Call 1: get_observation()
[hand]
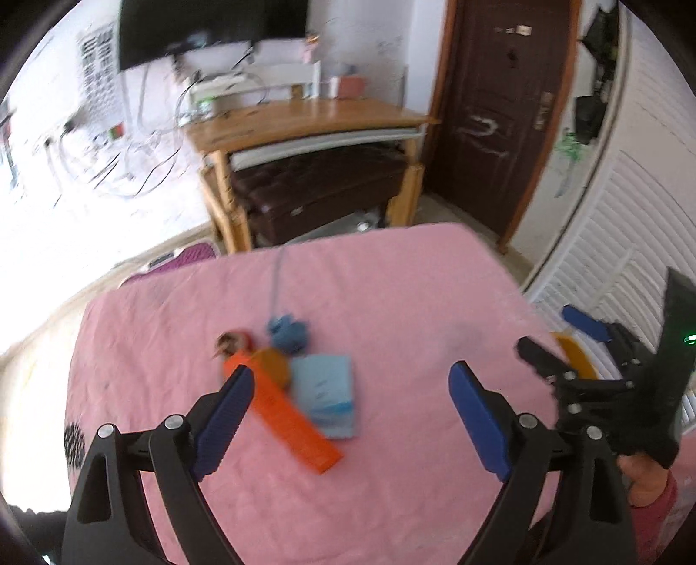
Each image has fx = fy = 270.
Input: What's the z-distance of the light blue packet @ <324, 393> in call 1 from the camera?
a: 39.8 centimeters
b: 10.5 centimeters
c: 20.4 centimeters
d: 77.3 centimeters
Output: c
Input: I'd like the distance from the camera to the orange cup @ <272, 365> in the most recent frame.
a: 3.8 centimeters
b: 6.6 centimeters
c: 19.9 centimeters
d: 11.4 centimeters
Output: c
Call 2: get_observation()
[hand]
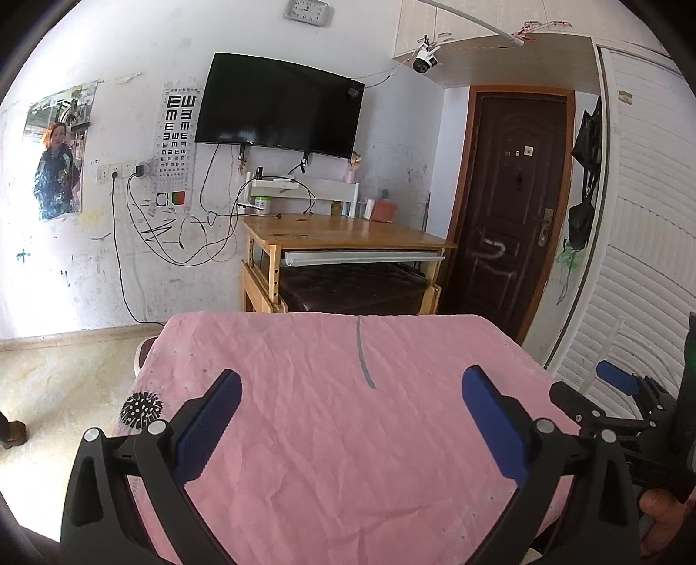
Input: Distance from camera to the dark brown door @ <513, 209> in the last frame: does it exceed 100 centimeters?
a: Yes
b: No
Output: a
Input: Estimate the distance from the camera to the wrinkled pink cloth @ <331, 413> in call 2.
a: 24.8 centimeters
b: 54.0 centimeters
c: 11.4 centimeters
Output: a
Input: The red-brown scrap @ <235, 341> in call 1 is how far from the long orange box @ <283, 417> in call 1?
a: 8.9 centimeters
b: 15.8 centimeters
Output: a
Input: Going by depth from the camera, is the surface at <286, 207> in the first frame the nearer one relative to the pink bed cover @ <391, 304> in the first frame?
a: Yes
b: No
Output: b
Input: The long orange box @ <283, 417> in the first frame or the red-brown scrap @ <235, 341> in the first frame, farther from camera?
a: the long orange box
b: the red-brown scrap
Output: b
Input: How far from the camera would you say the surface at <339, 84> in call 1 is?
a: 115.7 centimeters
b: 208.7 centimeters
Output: a
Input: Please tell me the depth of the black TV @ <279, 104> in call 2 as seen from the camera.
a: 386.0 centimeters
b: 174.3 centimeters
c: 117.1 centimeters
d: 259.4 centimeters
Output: c
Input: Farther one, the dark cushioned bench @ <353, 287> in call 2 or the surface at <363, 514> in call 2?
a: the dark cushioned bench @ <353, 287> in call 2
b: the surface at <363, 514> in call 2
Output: a
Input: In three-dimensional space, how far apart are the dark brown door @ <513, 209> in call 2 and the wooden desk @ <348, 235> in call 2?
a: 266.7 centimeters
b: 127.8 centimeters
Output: b
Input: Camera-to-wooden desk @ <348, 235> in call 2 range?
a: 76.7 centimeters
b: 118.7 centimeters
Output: b
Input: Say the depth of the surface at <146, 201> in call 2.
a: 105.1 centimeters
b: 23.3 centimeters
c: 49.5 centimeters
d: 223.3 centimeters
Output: a
